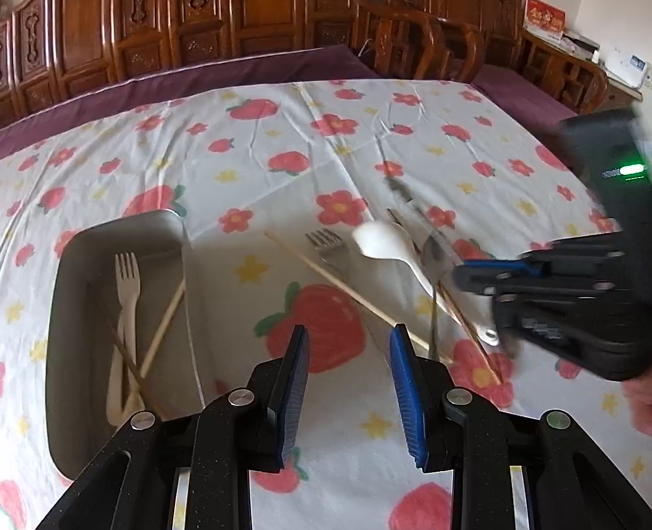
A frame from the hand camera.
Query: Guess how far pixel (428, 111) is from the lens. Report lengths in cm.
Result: Along the camera's viewing axis, pixel (428, 111) is 51.1 cm out.
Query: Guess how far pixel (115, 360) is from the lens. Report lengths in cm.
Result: Along the camera's viewing axis, pixel (115, 360) is 21.9 cm out.
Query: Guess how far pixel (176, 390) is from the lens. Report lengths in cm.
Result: Along the camera's viewing axis, pixel (176, 390) is 21.9 cm out.
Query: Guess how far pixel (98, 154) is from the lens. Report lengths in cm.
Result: Along the camera's viewing axis, pixel (98, 154) is 40.5 cm out.
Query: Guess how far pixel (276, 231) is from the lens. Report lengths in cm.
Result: Along the camera's viewing axis, pixel (276, 231) is 32.1 cm out.
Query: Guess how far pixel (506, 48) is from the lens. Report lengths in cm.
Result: Along the camera's viewing axis, pixel (506, 48) is 112.9 cm out.
